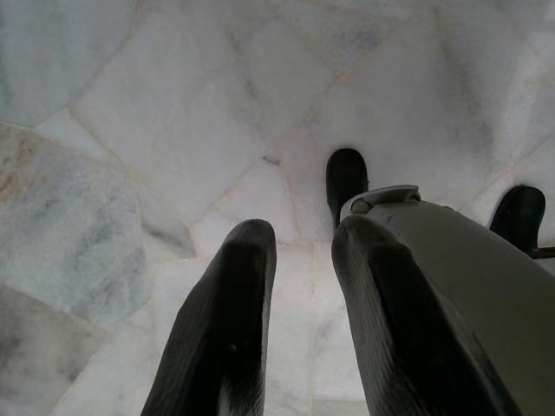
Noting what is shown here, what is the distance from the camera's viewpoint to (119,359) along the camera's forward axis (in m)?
0.73

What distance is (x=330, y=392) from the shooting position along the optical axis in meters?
0.69

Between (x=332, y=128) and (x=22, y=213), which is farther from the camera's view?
(x=22, y=213)

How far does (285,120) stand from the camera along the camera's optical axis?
620 mm

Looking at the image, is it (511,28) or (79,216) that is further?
(79,216)

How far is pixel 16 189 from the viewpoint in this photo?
686mm

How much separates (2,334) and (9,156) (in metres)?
0.38

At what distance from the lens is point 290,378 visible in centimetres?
69.6

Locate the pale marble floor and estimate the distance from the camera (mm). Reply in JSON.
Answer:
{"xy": [130, 130], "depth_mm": 646}

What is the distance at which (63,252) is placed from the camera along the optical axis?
69.8 cm

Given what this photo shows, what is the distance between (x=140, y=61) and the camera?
0.63 meters

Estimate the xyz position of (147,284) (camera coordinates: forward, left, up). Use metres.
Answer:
(0.694, 0.261, -0.152)

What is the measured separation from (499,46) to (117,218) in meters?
0.75

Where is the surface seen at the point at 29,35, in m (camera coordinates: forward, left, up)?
(0.645, 0.460, 0.317)

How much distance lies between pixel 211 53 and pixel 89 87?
233 millimetres

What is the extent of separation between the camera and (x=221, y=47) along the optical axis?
61.3cm

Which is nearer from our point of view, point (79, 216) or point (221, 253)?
point (221, 253)

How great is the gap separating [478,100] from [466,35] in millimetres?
108
